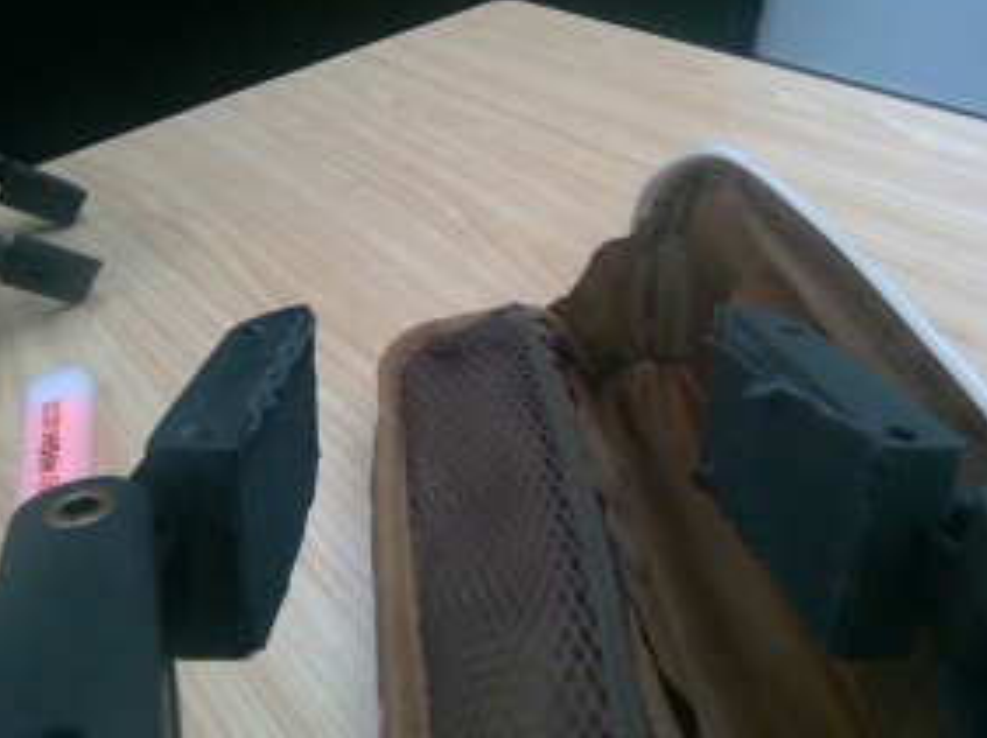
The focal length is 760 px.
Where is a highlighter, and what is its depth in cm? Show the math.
Position in the image: (57, 396)
Edges: (26, 433), (88, 438)
Span in the image = sqrt((88 - 26)^2 + (438 - 433)^2) = 62 px
Physical span: about 2.3 cm
Depth = focal length * physical span / span in the image = 760 * 2.3 / 62 = 28.2 cm
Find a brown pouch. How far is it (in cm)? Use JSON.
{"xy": [586, 610], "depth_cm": 16.0}
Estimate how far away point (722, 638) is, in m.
0.206
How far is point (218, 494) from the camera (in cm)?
7.0
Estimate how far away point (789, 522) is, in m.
0.081
